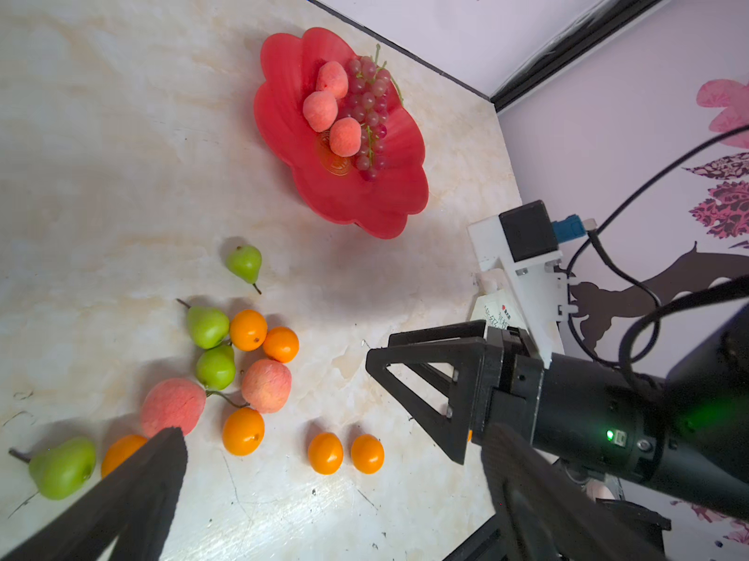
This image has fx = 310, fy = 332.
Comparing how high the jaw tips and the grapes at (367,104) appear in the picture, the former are lower.
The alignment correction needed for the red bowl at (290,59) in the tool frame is 1.6 inches to the left and 4.9 inches up.
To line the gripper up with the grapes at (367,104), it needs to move 2.1 inches to the right.
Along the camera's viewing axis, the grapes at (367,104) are 15.9 inches out.
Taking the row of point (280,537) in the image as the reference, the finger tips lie above it.
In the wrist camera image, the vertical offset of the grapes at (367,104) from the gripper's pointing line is 3.2 inches up.
